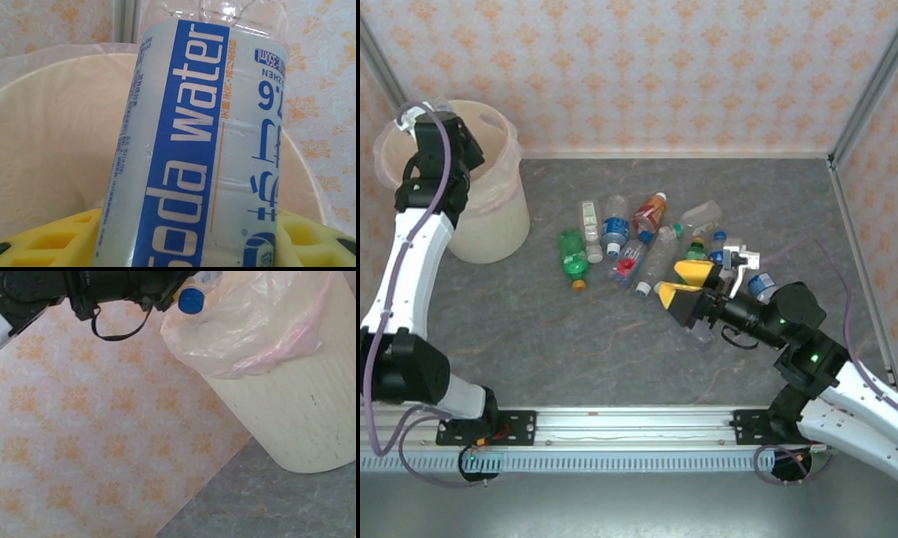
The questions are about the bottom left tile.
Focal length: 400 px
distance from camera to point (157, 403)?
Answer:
approximately 80.5 centimeters
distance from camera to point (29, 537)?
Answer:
approximately 72.5 centimeters
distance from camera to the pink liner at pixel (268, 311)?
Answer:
approximately 46.4 centimeters
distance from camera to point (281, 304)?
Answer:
approximately 46.2 centimeters
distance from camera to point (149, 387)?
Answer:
approximately 79.6 centimeters
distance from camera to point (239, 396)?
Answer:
approximately 56.5 centimeters
